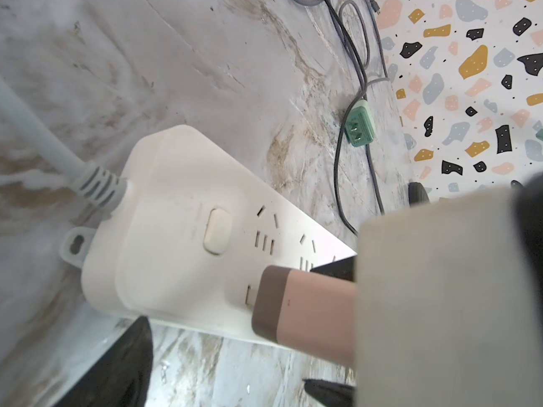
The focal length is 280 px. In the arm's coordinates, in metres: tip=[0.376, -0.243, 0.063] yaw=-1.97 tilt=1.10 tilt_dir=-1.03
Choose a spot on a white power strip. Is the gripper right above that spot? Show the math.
White power strip: at (153, 273)
Going straight down, the gripper lands at: (216, 322)
Offset right in the image ≈ -0.029 m
Offset up in the image ≈ 0.016 m
Image right, in the arm's axes = (cos(yaw), sin(yaw)) = (cos(-1.97), sin(-1.97)) = (-0.389, -0.921)
Image up, in the arm's axes = (-sin(yaw), cos(yaw)) = (0.921, -0.389)
Move = offset right × image right + offset up × image up = -0.029 × (-0.389, -0.921) + 0.016 × (0.921, -0.389) = (0.026, 0.020) m
New position = tip + move = (0.376, -0.243) + (0.026, 0.020) = (0.402, -0.223) m
Length of the move = √(0.026² + 0.020²) = 0.033 m
Lined up (within 0.02 m)? 0.033 ≥ 0.02, so no
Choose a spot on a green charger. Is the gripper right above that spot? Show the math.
Green charger: at (360, 130)
Going straight down, the gripper lands at: (216, 322)
Offset right in the image ≈ 0.219 m
Offset up in the image ≈ 0.163 m
Image right, in the arm's axes = (cos(yaw), sin(yaw)) = (cos(-1.97), sin(-1.97)) = (-0.389, -0.921)
Image up, in the arm's axes = (-sin(yaw), cos(yaw)) = (0.921, -0.389)
Move = offset right × image right + offset up × image up = 0.219 × (-0.389, -0.921) + 0.163 × (0.921, -0.389) = (0.065, -0.265) m
New position = tip + move = (0.376, -0.243) + (0.065, -0.265) = (0.441, -0.508) m
Length of the move = √(0.065² + (-0.265)²) = 0.273 m
Lined up (within 0.02 m)? 0.273 ≥ 0.02, so no
